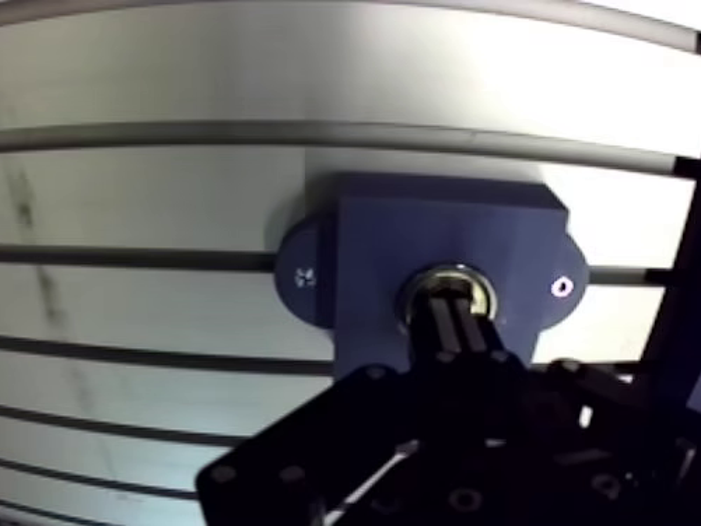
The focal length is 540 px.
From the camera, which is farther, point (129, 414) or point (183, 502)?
point (183, 502)

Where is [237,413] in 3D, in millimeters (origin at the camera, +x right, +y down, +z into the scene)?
(-52, 69, 237)

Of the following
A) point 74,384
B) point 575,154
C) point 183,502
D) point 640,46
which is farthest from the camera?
point 183,502

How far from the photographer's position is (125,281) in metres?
0.20

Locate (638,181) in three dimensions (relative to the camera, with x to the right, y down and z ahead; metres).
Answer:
(0.110, -0.032, 0.183)

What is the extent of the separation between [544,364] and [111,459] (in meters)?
0.23

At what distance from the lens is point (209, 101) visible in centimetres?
17.0

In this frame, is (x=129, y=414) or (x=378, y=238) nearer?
(x=378, y=238)

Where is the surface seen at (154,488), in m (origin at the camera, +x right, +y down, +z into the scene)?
(-0.112, 0.129, 0.273)

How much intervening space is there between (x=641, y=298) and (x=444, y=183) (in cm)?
10.8

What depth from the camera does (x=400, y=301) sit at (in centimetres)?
17.6

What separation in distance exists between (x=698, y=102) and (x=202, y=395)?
24.3 cm

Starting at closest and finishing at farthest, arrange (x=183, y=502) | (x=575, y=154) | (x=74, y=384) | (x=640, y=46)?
(x=640, y=46) < (x=575, y=154) < (x=74, y=384) < (x=183, y=502)

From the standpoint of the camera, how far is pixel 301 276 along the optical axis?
0.19m

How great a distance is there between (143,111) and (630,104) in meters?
0.17

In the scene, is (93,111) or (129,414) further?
(129,414)

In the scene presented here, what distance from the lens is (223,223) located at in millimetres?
192

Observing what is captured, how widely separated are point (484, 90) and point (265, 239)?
0.309 feet

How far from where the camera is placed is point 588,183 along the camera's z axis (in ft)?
0.60

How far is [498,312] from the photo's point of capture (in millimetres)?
180

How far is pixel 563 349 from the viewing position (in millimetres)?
220

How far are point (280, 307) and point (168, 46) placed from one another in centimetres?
10.7

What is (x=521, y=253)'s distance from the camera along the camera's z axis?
6.73 inches
